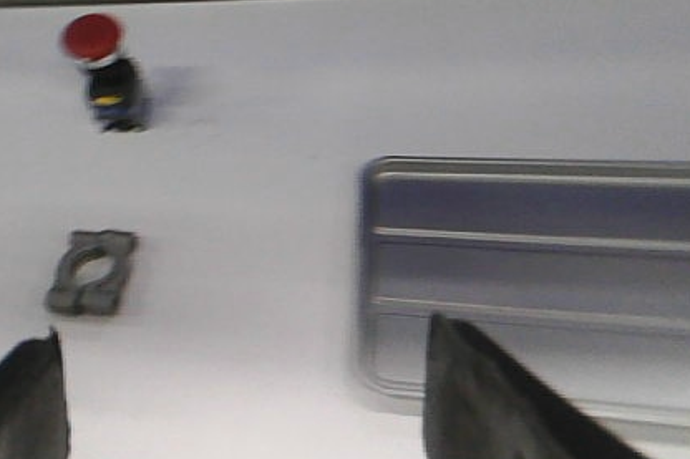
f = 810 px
Q1. sideways move needed to align with the silver tray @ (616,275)? Roughly is fine. Tell me briefly.
A1. Looks like 7 inches right.

Q2. What's the remaining forward stroke to the silver tray? Roughly is fine. Tell me briefly.
A2. Approx. 11 inches.

